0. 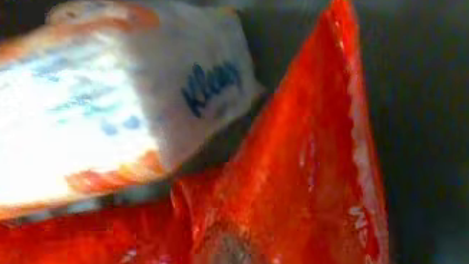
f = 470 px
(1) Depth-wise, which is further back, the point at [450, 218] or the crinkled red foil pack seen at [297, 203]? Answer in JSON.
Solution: {"value": "point at [450, 218]"}
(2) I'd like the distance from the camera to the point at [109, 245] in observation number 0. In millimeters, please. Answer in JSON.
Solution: {"value_mm": 107}
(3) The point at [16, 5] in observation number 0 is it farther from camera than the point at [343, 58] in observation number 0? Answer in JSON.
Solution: {"value": true}
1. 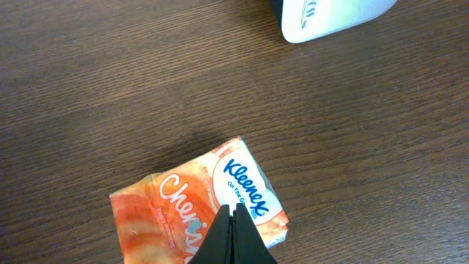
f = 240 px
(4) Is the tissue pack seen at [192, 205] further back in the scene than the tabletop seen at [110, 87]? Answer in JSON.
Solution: {"value": false}
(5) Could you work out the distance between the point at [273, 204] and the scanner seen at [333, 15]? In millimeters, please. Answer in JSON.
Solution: {"value_mm": 129}
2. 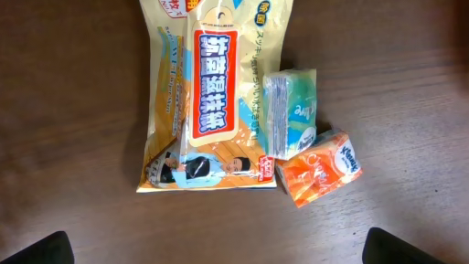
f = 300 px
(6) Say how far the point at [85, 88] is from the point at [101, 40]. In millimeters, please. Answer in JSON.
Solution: {"value_mm": 45}
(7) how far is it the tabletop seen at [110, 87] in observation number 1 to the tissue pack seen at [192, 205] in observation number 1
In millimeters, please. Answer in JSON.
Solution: {"value_mm": 110}
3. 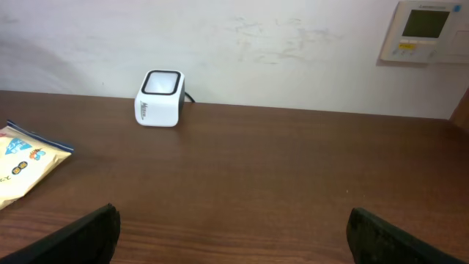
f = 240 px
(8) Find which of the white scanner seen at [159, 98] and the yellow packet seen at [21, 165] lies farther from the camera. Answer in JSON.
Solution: {"value": "white scanner"}
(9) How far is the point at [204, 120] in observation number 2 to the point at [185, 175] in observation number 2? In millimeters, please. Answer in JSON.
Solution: {"value_mm": 51}
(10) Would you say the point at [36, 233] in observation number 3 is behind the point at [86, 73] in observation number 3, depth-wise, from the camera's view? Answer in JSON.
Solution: {"value": false}
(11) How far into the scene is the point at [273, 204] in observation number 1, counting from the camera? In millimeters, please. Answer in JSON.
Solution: {"value_mm": 108}
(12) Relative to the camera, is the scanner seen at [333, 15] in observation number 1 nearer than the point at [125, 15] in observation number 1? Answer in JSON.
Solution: {"value": true}
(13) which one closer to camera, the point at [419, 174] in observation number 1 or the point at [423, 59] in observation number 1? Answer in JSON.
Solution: {"value": "point at [419, 174] in observation number 1"}
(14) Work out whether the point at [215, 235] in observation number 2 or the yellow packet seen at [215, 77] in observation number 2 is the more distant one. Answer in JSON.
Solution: {"value": "point at [215, 235] in observation number 2"}
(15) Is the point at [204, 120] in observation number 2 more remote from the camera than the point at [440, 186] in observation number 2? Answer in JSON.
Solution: {"value": false}
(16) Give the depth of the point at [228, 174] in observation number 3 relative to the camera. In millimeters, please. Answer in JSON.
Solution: {"value_mm": 381}
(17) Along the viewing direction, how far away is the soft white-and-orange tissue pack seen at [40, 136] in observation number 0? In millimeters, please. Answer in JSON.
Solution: {"value_mm": 78}
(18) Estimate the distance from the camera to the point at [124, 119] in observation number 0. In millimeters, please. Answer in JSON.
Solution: {"value_mm": 72}
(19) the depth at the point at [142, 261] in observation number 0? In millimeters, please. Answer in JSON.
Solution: {"value_mm": 105}
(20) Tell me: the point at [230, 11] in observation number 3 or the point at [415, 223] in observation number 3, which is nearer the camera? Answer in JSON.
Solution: {"value": "point at [415, 223] in observation number 3"}
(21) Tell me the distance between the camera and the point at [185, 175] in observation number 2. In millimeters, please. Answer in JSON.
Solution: {"value_mm": 252}
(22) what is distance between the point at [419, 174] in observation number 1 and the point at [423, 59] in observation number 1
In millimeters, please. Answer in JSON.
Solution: {"value_mm": 81}
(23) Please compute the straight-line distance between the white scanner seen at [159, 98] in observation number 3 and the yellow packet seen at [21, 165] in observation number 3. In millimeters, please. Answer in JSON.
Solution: {"value_mm": 239}
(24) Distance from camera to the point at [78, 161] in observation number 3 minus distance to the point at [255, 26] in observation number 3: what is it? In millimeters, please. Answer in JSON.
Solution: {"value_mm": -141}
